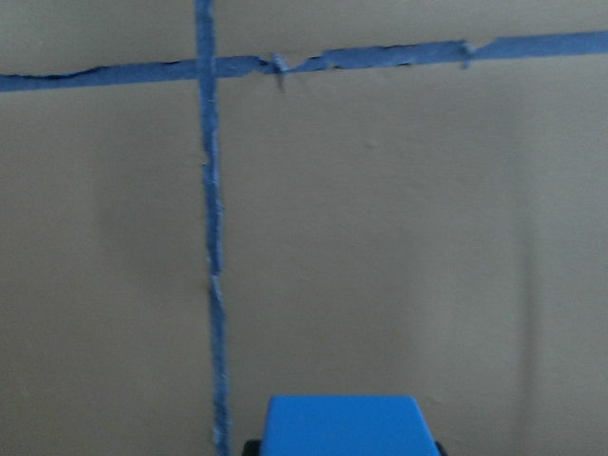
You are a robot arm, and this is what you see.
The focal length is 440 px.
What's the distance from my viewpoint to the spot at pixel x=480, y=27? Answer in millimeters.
Approximately 211 mm.
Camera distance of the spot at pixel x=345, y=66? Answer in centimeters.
Approximately 22.2 cm.
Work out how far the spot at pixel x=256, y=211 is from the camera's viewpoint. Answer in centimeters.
Approximately 23.4 cm.
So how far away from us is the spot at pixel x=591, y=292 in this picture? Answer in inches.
Approximately 8.4 in.
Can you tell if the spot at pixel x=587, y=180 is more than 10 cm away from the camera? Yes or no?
Yes.
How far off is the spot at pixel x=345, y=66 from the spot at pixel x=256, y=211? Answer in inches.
Approximately 3.4 in.
